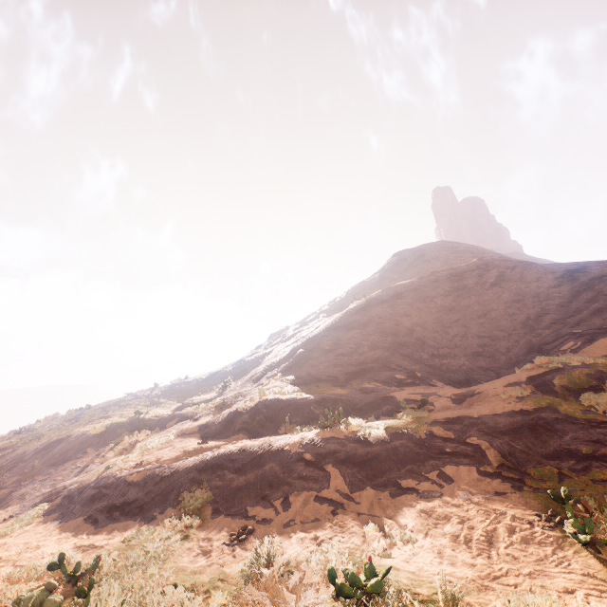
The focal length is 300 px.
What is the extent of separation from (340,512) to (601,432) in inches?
195

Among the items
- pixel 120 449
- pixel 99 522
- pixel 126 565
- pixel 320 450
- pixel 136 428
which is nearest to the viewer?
pixel 126 565

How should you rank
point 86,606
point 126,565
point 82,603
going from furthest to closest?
point 126,565
point 82,603
point 86,606

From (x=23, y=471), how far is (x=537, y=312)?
25.1m

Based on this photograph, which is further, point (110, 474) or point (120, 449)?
point (120, 449)

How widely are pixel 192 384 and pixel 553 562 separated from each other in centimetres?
2999

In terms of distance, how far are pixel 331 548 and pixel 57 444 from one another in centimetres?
1912

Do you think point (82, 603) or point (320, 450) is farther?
point (320, 450)

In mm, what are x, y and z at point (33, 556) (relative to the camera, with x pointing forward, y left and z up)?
(6547, 5821, -5452)

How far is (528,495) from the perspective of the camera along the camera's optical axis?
4672 millimetres

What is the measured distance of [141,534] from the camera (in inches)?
236

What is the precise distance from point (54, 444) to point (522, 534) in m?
21.6

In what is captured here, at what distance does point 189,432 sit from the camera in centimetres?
1254

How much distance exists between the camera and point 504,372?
1209 cm

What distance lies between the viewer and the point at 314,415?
402 inches

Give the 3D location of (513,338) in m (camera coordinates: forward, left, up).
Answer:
(13.37, -9.25, -1.52)

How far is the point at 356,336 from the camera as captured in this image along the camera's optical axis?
1575cm

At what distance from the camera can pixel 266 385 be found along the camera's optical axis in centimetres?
1491

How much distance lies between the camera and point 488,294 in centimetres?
1569

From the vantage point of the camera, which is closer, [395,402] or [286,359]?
[395,402]

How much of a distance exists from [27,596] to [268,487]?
3.86 m

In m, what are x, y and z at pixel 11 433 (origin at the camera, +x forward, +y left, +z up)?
(24.73, 23.77, -10.63)

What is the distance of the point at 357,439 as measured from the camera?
712cm
